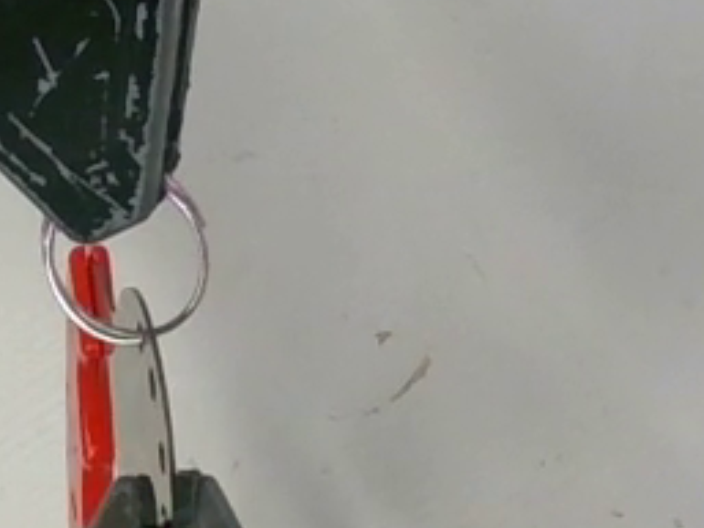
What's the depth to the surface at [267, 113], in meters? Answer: 0.404 m
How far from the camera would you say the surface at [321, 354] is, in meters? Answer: 0.374 m
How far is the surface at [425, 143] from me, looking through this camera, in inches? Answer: 15.6 in
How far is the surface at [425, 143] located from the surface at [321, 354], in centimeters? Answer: 7.8 cm
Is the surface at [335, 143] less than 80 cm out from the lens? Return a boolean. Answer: true
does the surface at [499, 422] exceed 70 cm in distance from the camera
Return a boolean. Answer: false
